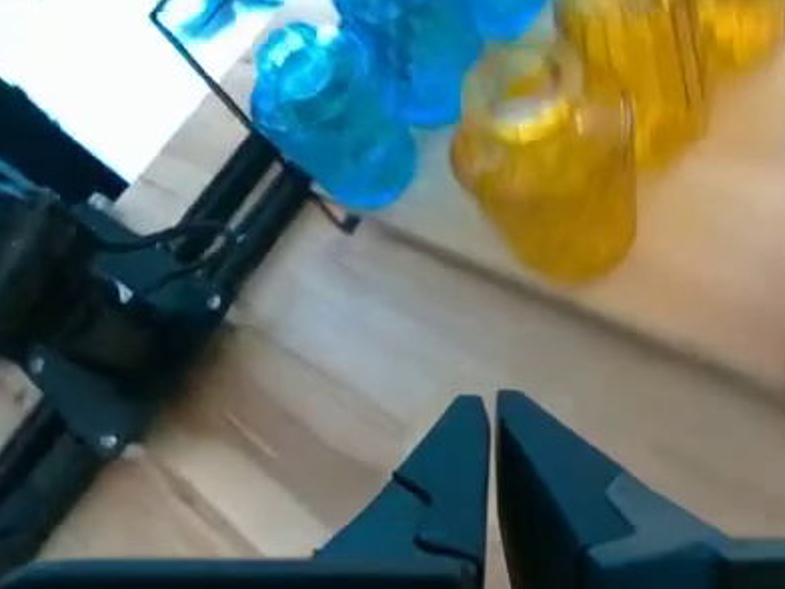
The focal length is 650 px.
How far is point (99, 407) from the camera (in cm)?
39.9
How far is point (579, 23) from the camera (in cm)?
25.7
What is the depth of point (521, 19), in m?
0.378
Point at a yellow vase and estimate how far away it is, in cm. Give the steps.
Location: (543, 169)
Opposite edges: (453, 163), (631, 163)
Size in the image = 631 - 453 = 178 px
Real size ~ 6.9 cm
Depth = focal length * real size / size in the image = 650 * 6.9 / 178 = 25.2 cm
